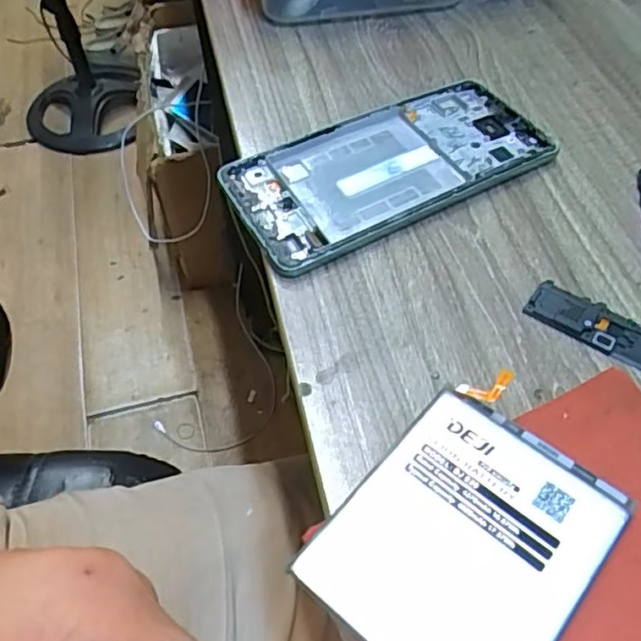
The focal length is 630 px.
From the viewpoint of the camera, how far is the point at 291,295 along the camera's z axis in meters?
0.271

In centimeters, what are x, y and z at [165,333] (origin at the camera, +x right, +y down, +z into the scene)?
(-28.4, 2.4, 115.7)

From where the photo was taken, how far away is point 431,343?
255 mm

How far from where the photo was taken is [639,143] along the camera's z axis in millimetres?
324

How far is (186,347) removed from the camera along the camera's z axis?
3.733 ft

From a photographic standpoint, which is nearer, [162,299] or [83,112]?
[162,299]

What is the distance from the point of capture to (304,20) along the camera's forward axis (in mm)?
385

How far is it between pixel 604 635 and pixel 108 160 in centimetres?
143.1

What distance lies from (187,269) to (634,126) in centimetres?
89.8

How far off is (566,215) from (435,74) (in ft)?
0.398

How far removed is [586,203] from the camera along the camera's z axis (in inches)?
11.70

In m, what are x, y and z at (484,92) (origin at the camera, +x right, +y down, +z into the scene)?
(0.087, -0.121, 0.335)

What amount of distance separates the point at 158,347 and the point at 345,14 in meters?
0.868

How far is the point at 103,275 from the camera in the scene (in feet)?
4.093

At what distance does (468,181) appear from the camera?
0.297 m

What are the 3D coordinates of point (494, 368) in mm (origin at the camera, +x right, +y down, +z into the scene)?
(69, 19, 248)

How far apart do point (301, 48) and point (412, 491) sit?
0.288 metres

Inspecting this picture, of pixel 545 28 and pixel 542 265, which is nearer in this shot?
pixel 542 265

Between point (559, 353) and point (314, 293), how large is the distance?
10.3 centimetres

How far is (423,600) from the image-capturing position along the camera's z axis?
159 mm

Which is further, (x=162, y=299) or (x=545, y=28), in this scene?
(x=162, y=299)

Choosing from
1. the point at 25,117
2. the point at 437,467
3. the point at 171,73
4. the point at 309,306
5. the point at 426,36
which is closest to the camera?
the point at 437,467

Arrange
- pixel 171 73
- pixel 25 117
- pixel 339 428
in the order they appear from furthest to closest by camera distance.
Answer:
pixel 25 117 > pixel 171 73 > pixel 339 428
